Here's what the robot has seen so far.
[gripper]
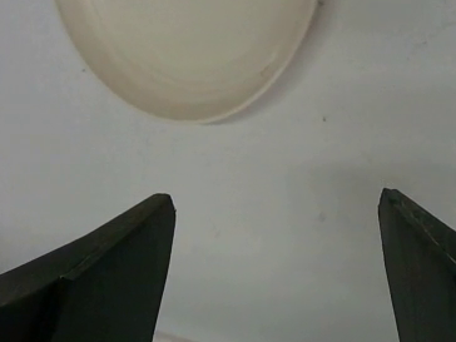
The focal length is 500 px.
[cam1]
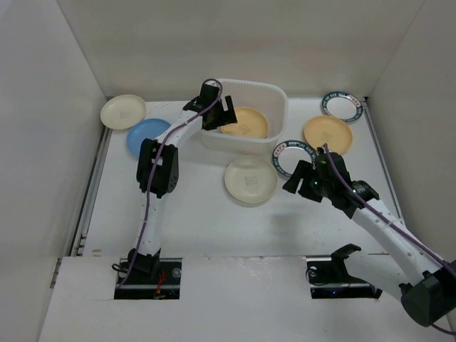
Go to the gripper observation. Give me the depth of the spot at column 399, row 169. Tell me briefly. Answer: It's about 25.6 centimeters away.
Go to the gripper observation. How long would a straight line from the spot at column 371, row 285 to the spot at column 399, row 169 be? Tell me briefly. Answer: My estimate is 7.6 centimeters.
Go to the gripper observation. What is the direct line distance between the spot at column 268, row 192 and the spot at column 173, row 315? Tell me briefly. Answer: Just about 15.1 centimeters.
